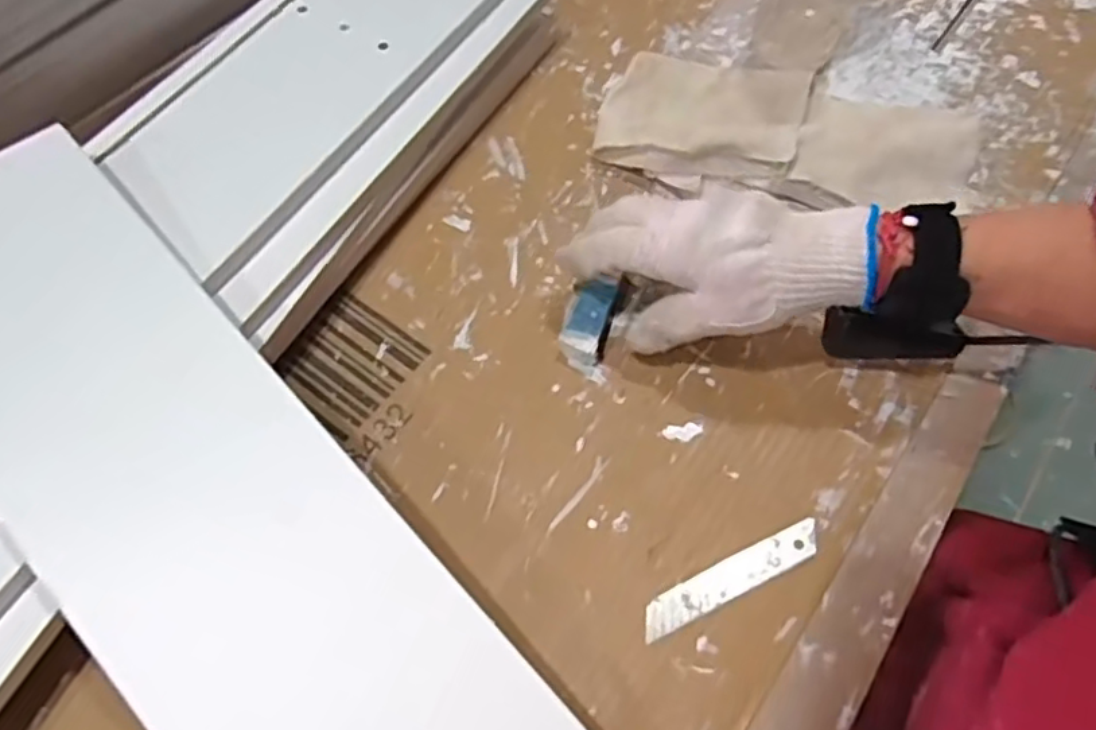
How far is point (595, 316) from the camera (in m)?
0.44
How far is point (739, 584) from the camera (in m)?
0.39
